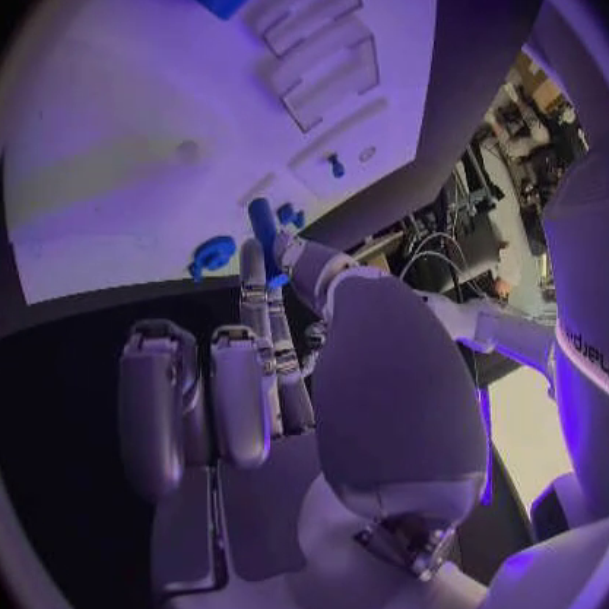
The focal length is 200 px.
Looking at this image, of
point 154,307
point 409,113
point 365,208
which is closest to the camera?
point 409,113

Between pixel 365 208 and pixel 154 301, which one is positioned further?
pixel 365 208

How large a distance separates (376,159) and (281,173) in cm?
13.5

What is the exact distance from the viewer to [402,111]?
0.16 meters

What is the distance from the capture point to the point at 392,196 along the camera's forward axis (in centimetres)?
38.8

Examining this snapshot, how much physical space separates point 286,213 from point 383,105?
14.8 centimetres

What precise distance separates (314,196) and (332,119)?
0.11m

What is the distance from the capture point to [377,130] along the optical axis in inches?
6.88

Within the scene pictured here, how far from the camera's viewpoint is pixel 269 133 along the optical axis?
138 mm

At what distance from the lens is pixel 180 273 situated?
0.26 metres

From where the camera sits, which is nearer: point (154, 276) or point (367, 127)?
point (367, 127)

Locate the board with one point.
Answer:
(148, 130)

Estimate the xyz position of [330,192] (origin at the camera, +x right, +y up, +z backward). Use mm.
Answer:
(36, 130, -265)

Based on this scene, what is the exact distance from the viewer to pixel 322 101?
111 mm

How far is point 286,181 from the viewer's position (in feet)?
0.67

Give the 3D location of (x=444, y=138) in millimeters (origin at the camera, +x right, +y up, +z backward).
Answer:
(219, 220, -224)

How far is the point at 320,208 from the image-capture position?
30.0cm

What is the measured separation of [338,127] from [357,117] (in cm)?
2.0
